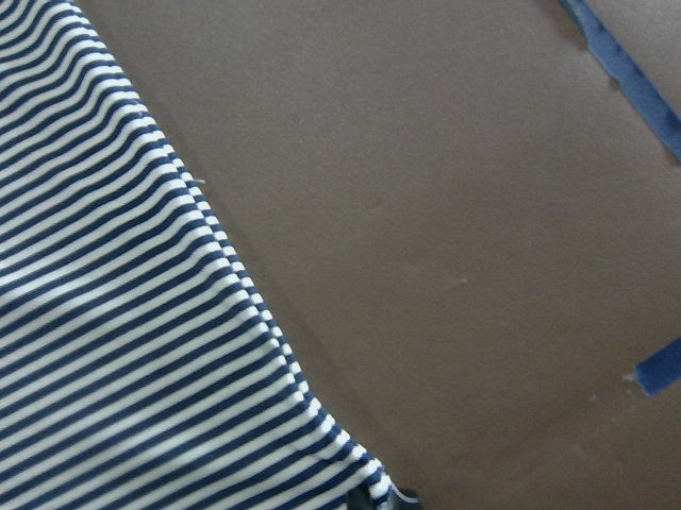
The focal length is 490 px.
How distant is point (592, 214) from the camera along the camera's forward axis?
16.4 cm

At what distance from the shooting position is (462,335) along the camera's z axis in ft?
0.526

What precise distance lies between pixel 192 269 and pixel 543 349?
0.390 ft

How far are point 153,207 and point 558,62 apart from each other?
0.496ft

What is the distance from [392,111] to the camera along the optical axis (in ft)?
0.574

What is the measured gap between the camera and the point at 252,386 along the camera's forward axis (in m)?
0.161

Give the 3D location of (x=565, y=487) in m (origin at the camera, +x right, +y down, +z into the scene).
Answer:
(0.069, 0.072, 0.150)

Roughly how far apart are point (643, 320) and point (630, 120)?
68mm

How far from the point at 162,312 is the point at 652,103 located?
183mm

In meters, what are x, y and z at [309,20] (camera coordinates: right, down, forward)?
(-0.012, -0.087, 0.183)

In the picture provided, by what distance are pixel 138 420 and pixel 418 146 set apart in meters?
0.132

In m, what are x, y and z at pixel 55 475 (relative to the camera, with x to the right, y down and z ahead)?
(-0.093, 0.072, 0.160)

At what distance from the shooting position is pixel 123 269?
0.557 feet

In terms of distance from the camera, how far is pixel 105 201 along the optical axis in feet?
0.571

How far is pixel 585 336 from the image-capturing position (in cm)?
15.7

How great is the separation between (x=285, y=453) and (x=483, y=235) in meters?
0.096

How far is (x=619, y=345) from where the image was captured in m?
0.156

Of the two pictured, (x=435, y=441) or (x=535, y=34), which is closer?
(x=435, y=441)

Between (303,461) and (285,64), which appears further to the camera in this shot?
(285,64)

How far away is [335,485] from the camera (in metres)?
0.154
